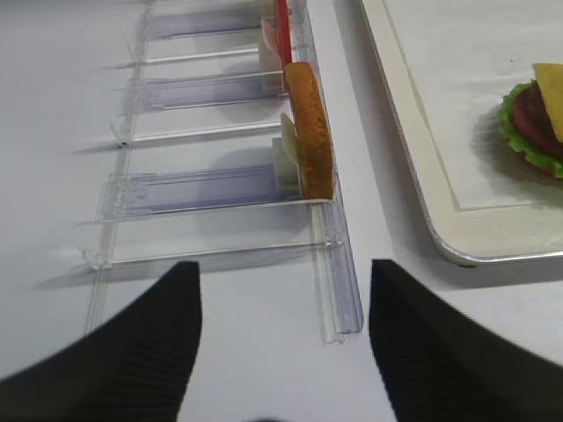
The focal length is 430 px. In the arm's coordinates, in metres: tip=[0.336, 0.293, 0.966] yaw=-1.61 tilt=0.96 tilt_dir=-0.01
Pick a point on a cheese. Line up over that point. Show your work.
Cheese: at (548, 74)
Spot straight below the gripper: (296, 391)
Gap right in the picture ≈ 0.196 m
Gap up in the picture ≈ 0.207 m
Picture right, in the arm's axes = (cos(yaw), sin(yaw)) = (cos(-1.61), sin(-1.61)) = (-0.039, -0.999)
Picture up, in the arm's axes = (-sin(yaw), cos(yaw)) = (0.999, -0.039)
Move = gap right × picture right + gap up × picture up = 0.196 × (-0.039, -0.999) + 0.207 × (0.999, -0.039) = (0.199, -0.204) m
New position = tip + move = (0.336, 0.293) + (0.199, -0.204) = (0.535, 0.089) m
Distance to move = √(0.199² + (-0.204)²) = 0.285 m
Lined up before moving (within 0.02 m)? 0.285 ≥ 0.02, so no
